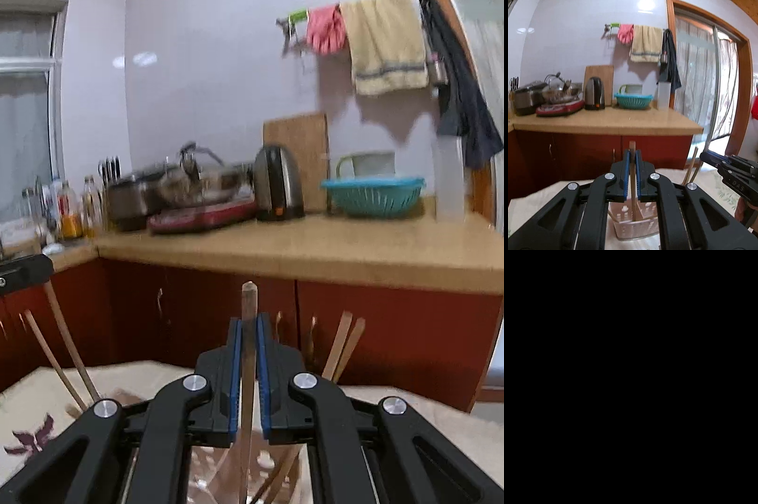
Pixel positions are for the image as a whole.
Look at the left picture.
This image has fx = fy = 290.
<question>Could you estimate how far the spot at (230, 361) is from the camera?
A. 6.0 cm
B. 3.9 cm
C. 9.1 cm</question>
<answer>C.</answer>
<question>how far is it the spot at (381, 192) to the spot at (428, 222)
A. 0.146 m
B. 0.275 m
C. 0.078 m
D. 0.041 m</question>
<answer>A.</answer>
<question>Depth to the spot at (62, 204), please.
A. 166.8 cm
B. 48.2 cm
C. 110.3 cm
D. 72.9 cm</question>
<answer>C.</answer>
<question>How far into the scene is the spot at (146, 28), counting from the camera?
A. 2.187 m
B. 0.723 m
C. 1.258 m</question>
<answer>C.</answer>
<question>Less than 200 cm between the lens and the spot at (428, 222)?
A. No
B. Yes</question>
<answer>B.</answer>
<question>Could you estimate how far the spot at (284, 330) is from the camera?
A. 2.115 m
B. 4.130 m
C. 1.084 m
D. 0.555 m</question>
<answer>D.</answer>
